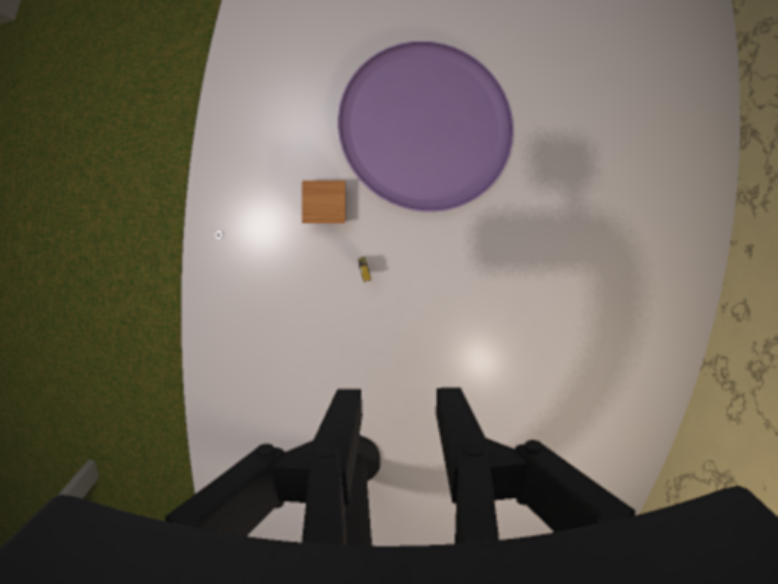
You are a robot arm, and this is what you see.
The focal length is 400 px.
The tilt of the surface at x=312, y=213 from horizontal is 0°.
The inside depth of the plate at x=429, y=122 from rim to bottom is 1.6 cm.
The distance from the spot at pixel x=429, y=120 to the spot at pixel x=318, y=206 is 18.7 cm.
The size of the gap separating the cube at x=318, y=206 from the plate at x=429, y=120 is 1.5 cm.
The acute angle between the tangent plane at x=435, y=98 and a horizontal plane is 0°.
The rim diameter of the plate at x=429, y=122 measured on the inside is 22.8 cm.
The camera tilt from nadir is 13°.
